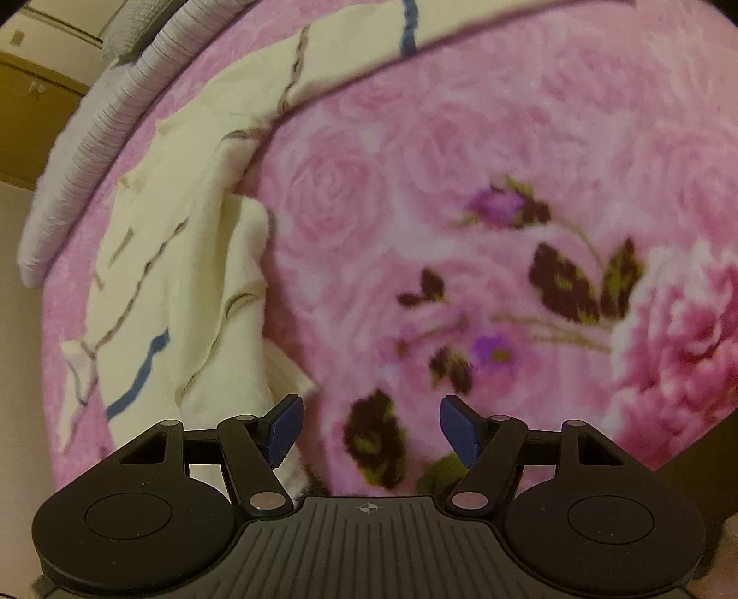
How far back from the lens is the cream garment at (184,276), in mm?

242mm

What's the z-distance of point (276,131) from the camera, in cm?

30.5cm

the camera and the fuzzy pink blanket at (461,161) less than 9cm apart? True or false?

False

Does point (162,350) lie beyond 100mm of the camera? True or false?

True

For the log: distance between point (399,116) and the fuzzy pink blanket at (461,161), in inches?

2.9in

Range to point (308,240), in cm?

25.3cm

